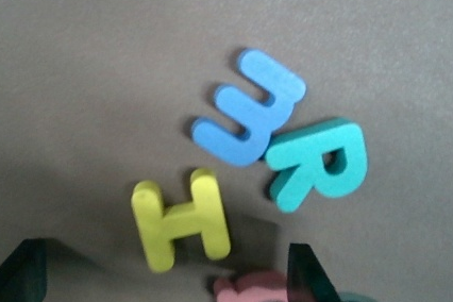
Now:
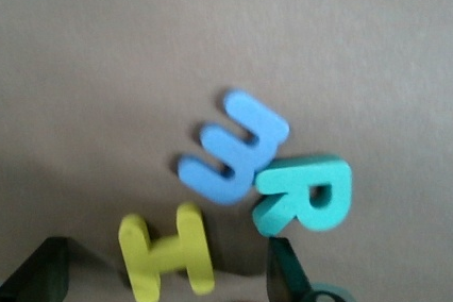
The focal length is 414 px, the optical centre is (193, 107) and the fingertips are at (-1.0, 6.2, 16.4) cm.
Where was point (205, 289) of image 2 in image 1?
[221, 253]
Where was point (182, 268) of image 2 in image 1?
[197, 233]
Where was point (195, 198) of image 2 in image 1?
[209, 162]
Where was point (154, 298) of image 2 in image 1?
[169, 263]
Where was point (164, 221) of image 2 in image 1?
[177, 187]
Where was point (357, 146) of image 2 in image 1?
[374, 107]
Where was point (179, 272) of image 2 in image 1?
[193, 242]
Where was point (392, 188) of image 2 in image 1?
[411, 151]
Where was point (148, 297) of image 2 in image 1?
[162, 262]
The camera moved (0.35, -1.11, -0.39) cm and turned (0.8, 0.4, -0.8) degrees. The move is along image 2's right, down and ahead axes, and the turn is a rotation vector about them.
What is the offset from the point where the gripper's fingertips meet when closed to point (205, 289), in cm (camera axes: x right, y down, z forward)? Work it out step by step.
Match in image 1: (221, 253)
Lens distortion: small
Corrected for the turn = (221, 253) rotated by (-0.8, -0.4, 0.8) degrees = (216, 260)
Disparity in y = 260 - 289 = -29 px
Pixels from centre = 260 - 107 = 153 px
Depth = (focal length × move down - pixels from centre × move ahead) / disparity = (414 × (-1.11) - 153 × (-0.39)) / (-29) = (-459.54 - (-59.67)) / (-29) = -399.87 / (-29) = 13.8 cm
Right of the camera = (x - centre x) × depth / focal length = (205 - 193) × 13.8 / 414 = 0.4 cm
Down from the camera = (y - centre y) × depth / focal length = (289 - 107) × 13.8 / 414 = 6.1 cm
From the fingertips = (right, down, depth) - fingertips = (0.4, 6.1, 13.8) - (-1.0, 6.2, 16.4) = (1.4, -0.1, -2.6) cm
Would closing now pinch that exact spot? maybe
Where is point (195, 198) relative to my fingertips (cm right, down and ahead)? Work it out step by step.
Match in image 1: (209, 162)
Lens distortion: small
Corrected for the turn = (209, 162) rotated by (-0.8, -0.4, 0.8) degrees = (205, 168)
Disparity in y = 168 - 198 = -30 px
Pixels from centre = 168 - 107 = 61 px
Depth = (focal length × move down - pixels from centre × move ahead) / disparity = (414 × (-1.11) - 61 × (-0.39)) / (-30) = (-459.54 - (-23.79)) / (-30) = -435.75 / (-30) = 14.5 cm
Right of the camera = (x - centre x) × depth / focal length = (195 - 193) × 14.5 / 414 = 0.1 cm
Down from the camera = (y - centre y) × depth / focal length = (198 - 107) × 14.5 / 414 = 3.2 cm
From the fingertips = (right, down, depth) - fingertips = (0.1, 3.2, 14.5) - (-1.0, 6.2, 16.4) = (1.1, -3.0, -1.9) cm
Would closing now pinch that exact spot? no
